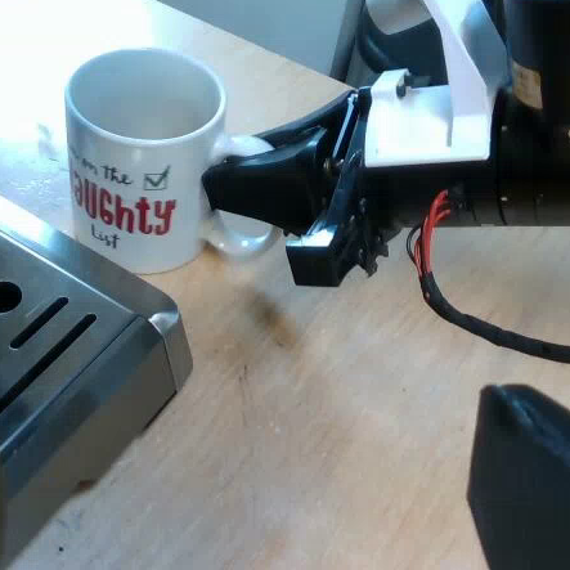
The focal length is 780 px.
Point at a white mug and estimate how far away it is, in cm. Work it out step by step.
Pixel: (144, 107)
Edges: (160, 49), (180, 265)
Size in the image = √((180 − 160)² + (265 − 49)²) = 217 px
True size ≈ 11.6 cm
Distance = focal length × true size ÷ size in the image = 780 × 11.6 ÷ 217 = 41.7 cm
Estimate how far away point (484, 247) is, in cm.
47.5
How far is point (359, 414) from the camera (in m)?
0.387
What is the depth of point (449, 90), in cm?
31.4
